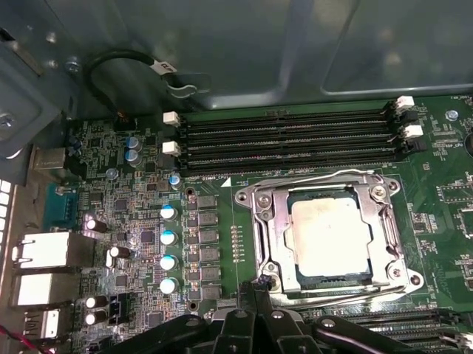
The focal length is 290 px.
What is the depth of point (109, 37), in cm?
14.0
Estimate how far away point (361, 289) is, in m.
0.162
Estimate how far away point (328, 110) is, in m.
0.199
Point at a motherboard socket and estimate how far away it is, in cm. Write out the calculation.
Pixel: (329, 236)
Edges: (256, 249), (398, 231)
Size in the image = sqrt((398 - 256)**2 + (249 - 231)**2) = 143 px
Actual size ~ 8.4 cm
Depth = focal length * actual size / size in the image = 290 * 8.4 / 143 = 17.0 cm
